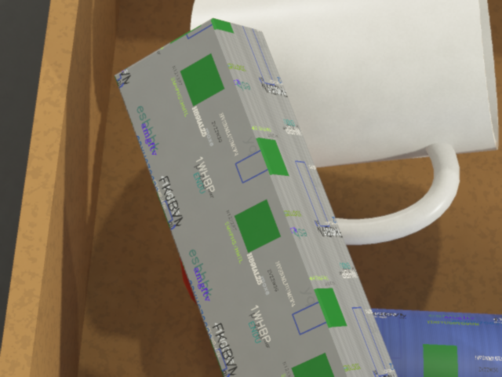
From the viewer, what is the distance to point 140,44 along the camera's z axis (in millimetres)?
734

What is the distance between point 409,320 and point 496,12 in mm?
216

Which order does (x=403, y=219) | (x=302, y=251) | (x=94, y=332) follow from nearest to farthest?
1. (x=302, y=251)
2. (x=403, y=219)
3. (x=94, y=332)

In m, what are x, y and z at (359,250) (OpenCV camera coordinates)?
(0.047, 0.027, 0.680)

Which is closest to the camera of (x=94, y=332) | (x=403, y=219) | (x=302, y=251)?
(x=302, y=251)

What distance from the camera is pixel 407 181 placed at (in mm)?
697

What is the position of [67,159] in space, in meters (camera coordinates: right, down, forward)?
(-0.070, -0.011, 0.592)

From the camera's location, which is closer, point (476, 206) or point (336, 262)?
point (336, 262)

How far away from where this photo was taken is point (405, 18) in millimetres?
591

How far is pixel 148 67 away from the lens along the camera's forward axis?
555 mm

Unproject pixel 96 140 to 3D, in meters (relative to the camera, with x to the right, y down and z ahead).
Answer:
(-0.067, -0.021, 0.679)

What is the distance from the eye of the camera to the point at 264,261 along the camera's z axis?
528 millimetres

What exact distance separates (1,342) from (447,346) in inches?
7.83

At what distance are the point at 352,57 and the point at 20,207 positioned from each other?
0.600 ft

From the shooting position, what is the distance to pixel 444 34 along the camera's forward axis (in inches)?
23.08

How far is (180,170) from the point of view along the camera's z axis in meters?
0.546

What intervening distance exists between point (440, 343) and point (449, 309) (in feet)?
0.308

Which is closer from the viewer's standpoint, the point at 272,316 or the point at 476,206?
the point at 272,316

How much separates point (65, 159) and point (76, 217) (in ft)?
0.147

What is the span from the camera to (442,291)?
670 millimetres

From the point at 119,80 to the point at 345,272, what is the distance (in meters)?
0.107

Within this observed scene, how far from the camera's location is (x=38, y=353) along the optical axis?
54.1cm
